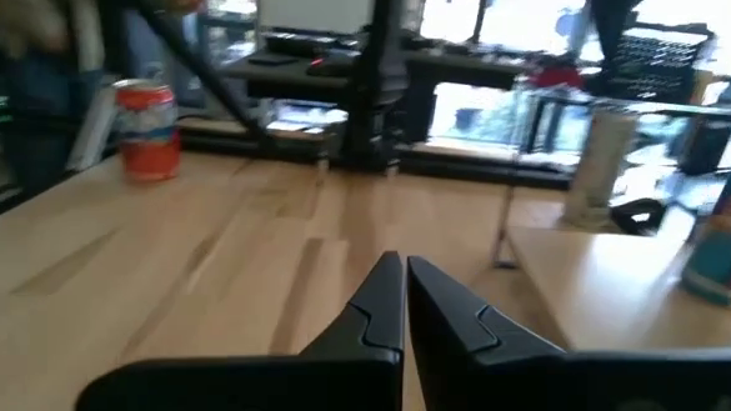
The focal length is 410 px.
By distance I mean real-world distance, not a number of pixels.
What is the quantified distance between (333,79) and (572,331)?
2.844ft

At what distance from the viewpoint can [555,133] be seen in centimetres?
352.7

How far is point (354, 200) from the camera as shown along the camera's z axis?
542mm

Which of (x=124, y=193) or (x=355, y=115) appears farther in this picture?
(x=355, y=115)

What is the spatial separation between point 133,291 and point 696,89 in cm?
265.5

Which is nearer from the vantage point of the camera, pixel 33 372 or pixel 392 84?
pixel 33 372

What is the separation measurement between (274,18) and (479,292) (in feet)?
9.22

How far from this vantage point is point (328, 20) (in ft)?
8.73

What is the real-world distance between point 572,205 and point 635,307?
0.803ft

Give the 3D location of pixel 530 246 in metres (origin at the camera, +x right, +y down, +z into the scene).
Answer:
(0.157, 0.039, 0.382)

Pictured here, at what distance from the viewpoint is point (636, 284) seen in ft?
1.11

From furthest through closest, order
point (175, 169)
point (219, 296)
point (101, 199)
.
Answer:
point (175, 169)
point (101, 199)
point (219, 296)

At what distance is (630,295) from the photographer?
32.5 centimetres

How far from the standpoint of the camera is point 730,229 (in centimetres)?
29.6

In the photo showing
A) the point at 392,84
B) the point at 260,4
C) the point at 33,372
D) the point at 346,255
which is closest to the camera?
the point at 33,372

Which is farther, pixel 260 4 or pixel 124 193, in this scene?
pixel 260 4

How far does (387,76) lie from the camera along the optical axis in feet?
1.87

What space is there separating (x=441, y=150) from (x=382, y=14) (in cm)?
27.9

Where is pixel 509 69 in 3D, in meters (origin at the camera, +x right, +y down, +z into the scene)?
(0.358, -0.339, 0.994)

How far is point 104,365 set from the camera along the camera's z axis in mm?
272

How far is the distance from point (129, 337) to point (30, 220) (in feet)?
0.75

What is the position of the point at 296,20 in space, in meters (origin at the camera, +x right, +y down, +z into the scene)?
(-0.460, -1.242, 2.708)

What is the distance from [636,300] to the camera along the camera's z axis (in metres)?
0.32
